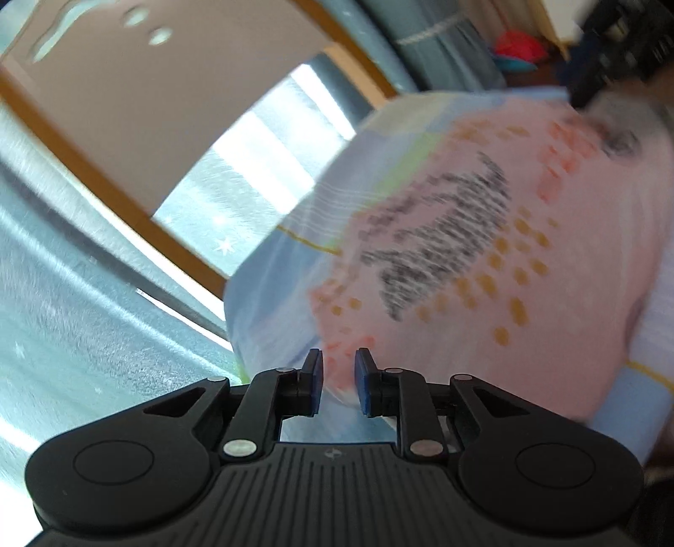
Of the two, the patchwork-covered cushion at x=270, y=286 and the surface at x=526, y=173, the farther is the patchwork-covered cushion at x=270, y=286.
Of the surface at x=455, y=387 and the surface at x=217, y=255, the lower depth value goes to the surface at x=455, y=387.
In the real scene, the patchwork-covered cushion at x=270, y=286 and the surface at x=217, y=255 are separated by 0.18 m, point to point.
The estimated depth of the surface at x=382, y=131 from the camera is 0.32 m.
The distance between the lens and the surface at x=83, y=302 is 0.23 m.
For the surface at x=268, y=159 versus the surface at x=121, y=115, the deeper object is the surface at x=268, y=159.
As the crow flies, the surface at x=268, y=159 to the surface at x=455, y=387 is 0.46 m.
